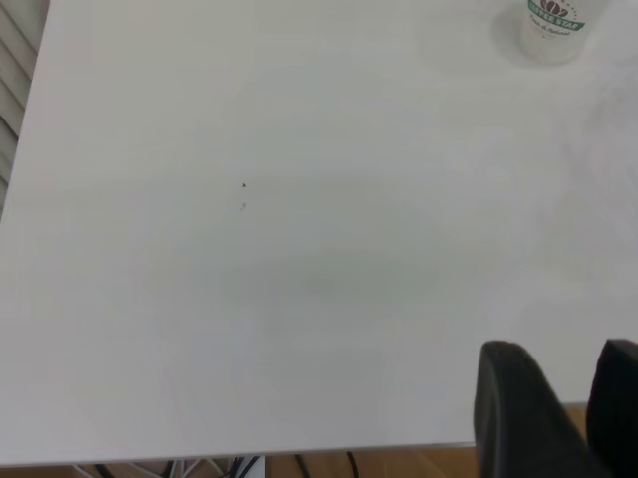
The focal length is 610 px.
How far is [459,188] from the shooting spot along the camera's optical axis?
1.816ft

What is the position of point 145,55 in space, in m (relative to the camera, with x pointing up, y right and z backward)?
(0.197, -0.186, -0.633)

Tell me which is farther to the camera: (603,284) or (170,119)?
(170,119)

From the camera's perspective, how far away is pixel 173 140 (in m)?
0.586

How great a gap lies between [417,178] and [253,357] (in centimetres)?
21.8

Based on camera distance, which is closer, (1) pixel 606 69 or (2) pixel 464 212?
(2) pixel 464 212

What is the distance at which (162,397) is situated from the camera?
1.580 feet

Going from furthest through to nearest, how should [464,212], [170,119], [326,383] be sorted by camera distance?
[170,119]
[464,212]
[326,383]

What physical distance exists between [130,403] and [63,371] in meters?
0.063

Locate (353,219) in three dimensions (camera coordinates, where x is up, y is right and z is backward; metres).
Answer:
(0.024, 0.025, -0.544)

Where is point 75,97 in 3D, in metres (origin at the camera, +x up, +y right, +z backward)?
(0.149, -0.249, -0.612)

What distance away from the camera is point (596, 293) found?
1.662ft

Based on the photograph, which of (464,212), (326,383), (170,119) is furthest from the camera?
(170,119)

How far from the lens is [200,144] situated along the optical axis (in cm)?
58.3

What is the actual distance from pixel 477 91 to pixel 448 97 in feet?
0.095

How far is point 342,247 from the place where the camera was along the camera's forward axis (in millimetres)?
532

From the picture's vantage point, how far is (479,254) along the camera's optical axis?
0.525 meters

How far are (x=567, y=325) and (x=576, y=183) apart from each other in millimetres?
135

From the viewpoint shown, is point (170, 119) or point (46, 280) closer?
point (46, 280)

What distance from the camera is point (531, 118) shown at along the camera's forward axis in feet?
1.914

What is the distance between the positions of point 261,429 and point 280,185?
218 millimetres

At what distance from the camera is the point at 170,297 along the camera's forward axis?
20.37 inches

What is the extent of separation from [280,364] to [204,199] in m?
0.171
